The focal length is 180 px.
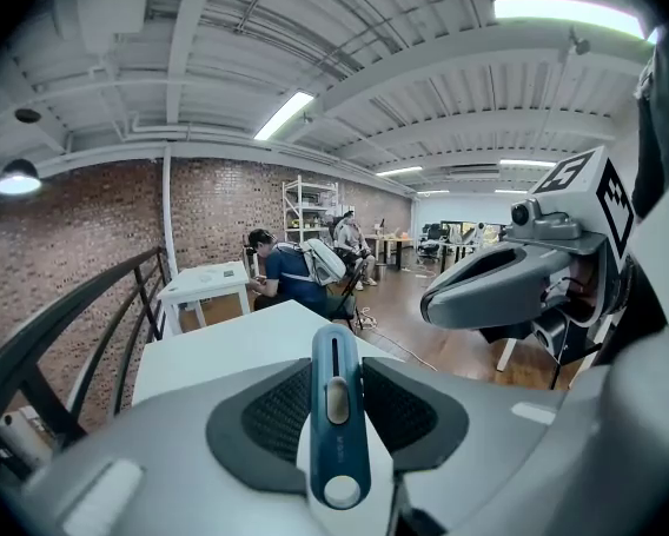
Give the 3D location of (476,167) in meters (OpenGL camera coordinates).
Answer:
(4.154, 3.006, -4.027)

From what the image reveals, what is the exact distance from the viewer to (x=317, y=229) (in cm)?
356.3

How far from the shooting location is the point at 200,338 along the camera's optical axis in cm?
48.6

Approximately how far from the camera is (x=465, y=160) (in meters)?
3.499

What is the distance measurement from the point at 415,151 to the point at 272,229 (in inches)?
160.12

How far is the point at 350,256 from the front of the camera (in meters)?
3.056

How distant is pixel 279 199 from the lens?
3.427 m

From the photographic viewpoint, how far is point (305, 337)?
1.691 feet

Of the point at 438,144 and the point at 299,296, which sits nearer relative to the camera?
the point at 299,296

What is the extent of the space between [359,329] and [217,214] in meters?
2.841

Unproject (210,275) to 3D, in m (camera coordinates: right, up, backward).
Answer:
(-0.962, -0.048, -1.222)

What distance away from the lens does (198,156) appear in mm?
2167

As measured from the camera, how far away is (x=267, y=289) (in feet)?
4.261

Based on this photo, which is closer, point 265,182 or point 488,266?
point 488,266

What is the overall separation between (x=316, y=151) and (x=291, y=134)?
2.291 ft

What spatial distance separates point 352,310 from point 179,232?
9.299ft

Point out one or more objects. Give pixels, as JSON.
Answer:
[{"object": "blue utility knife", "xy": [338, 424]}]
